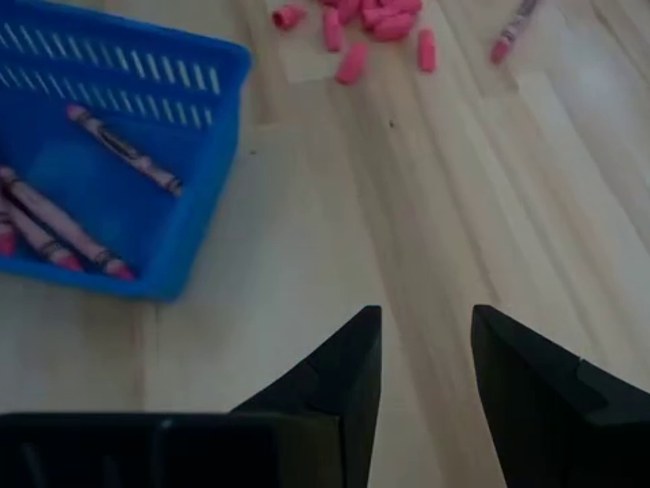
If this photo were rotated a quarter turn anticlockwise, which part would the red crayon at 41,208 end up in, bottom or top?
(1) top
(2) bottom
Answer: 2
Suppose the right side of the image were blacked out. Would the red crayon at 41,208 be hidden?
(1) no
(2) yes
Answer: 1
